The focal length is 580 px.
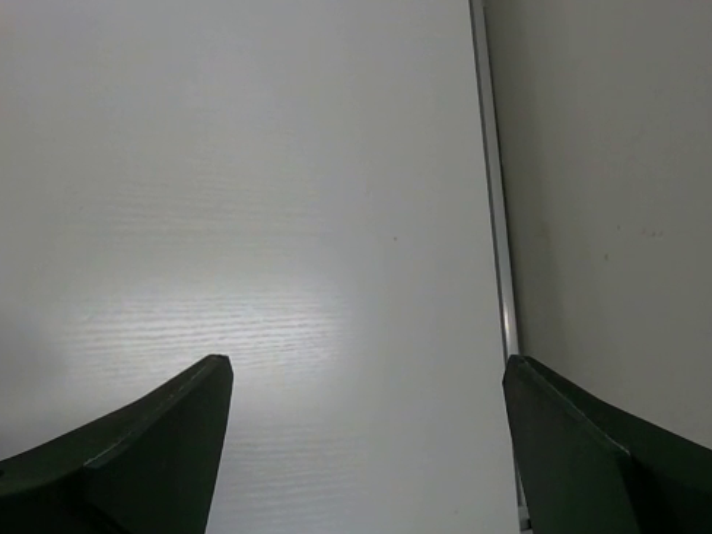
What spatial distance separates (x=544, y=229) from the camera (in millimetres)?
462

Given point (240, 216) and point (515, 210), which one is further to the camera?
point (515, 210)

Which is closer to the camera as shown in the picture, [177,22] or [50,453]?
[50,453]

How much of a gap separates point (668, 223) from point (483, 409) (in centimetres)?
18.1

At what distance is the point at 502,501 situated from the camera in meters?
0.41

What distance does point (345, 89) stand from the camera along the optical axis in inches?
16.91

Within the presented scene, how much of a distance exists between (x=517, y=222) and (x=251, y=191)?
0.765ft

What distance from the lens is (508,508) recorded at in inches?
16.25

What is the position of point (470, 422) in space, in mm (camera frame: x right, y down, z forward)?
(84, 114, 415)

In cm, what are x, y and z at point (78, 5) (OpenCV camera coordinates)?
(-17.8, -16.8, 37.5)

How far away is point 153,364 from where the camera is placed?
35.1 cm

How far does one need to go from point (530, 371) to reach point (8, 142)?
345mm

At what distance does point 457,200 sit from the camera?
0.45 m

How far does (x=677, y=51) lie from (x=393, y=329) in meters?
0.25

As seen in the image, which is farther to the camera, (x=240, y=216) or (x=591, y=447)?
(x=240, y=216)

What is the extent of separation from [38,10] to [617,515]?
16.55 inches

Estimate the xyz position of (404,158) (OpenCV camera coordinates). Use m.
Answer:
(0.037, -0.082, 0.436)

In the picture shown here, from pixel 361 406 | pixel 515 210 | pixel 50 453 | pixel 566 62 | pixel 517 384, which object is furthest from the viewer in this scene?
pixel 515 210

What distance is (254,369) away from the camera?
37.1 centimetres

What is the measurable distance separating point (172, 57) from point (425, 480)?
13.24 inches

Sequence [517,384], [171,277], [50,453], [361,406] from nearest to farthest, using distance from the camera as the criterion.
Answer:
[50,453] → [517,384] → [171,277] → [361,406]

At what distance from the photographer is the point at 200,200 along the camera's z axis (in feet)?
1.24

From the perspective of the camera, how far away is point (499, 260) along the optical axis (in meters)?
0.45
